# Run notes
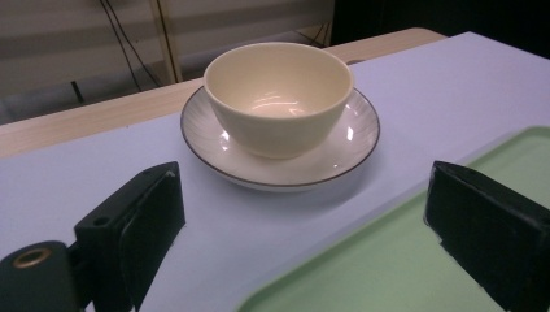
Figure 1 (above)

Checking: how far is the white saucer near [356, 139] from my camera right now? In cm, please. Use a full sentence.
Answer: The z-distance from the camera to the white saucer near [356, 139] is 26.2 centimeters.
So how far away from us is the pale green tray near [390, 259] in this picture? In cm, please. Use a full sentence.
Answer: From where the picture was taken, the pale green tray near [390, 259] is about 18.7 centimeters away.
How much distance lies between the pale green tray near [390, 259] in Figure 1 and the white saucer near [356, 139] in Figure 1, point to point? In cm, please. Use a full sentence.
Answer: From the pale green tray near [390, 259] in Figure 1 to the white saucer near [356, 139] in Figure 1 it is 11.3 centimeters.
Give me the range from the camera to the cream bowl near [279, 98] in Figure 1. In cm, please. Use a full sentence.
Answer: The cream bowl near [279, 98] in Figure 1 appears at a camera distance of 29.6 centimeters.
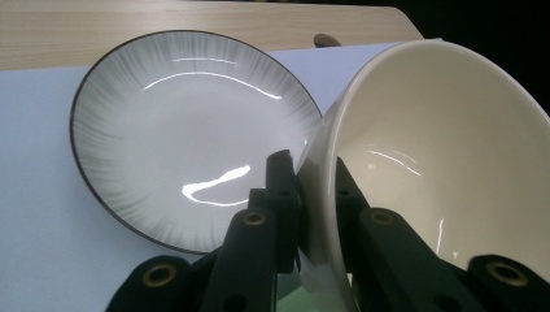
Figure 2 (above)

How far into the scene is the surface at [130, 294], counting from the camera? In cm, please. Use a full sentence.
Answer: Measured from the camera, the surface at [130, 294] is 5.2 centimeters away.
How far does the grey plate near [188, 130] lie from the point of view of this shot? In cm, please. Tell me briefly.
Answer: The grey plate near [188, 130] sits 21.7 centimeters from the camera.
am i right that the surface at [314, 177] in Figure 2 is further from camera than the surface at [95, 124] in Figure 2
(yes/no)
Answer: No
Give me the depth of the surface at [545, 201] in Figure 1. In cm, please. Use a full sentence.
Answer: From the lens, the surface at [545, 201] in Figure 1 is about 22.8 centimeters away.
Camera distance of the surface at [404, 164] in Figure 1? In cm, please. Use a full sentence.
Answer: In camera coordinates, the surface at [404, 164] in Figure 1 has a depth of 25.8 centimeters.
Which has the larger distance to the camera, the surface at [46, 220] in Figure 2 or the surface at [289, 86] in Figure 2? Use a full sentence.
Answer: Of the surface at [46, 220] in Figure 2 and the surface at [289, 86] in Figure 2, the more remote from the camera is the surface at [289, 86] in Figure 2.
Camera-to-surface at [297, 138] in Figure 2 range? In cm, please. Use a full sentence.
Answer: The z-distance from the camera to the surface at [297, 138] in Figure 2 is 24.4 centimeters.
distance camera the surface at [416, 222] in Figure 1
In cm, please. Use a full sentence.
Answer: The camera sees the surface at [416, 222] in Figure 1 at a depth of 20.8 centimeters.
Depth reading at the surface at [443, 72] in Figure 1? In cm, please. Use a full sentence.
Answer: Looking through the camera, the surface at [443, 72] in Figure 1 is about 39.3 centimeters away.
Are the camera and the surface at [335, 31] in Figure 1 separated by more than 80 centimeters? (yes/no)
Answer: Yes
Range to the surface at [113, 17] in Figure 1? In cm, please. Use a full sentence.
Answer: The depth of the surface at [113, 17] in Figure 1 is 110.7 centimeters.
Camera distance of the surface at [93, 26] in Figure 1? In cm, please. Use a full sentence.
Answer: The depth of the surface at [93, 26] in Figure 1 is 109.6 centimeters.
